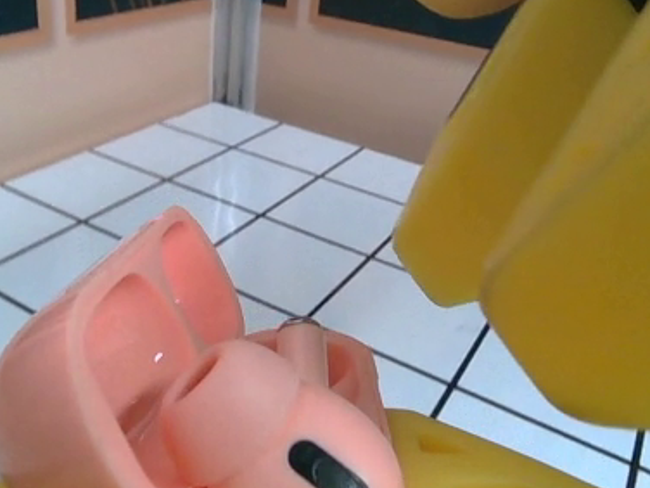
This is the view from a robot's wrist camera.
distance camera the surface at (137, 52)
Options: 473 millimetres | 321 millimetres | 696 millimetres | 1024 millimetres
696 millimetres
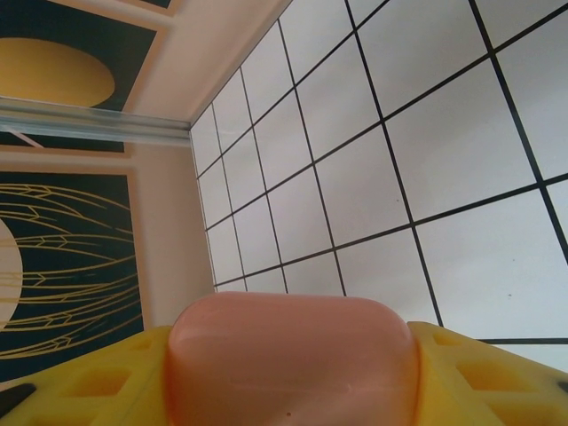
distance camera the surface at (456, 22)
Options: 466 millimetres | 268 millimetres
268 millimetres
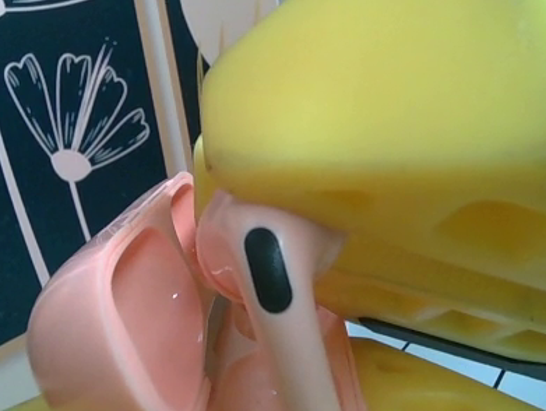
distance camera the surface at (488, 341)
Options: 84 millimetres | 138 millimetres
84 millimetres
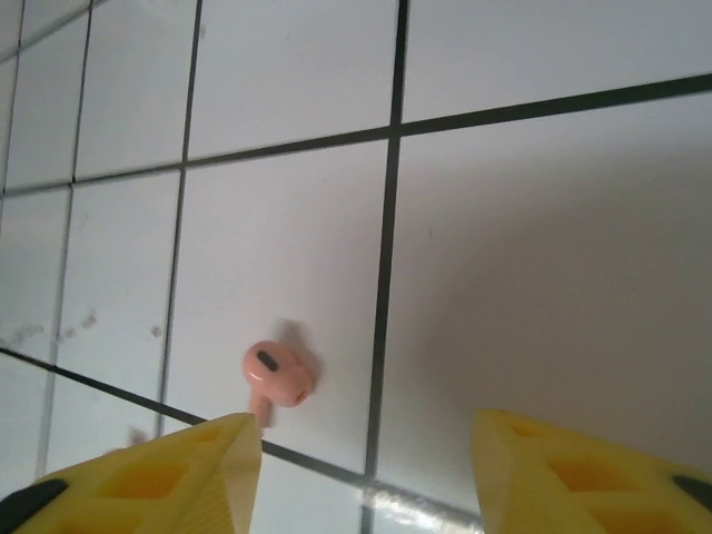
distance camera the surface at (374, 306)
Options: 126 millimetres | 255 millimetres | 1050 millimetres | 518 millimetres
126 millimetres
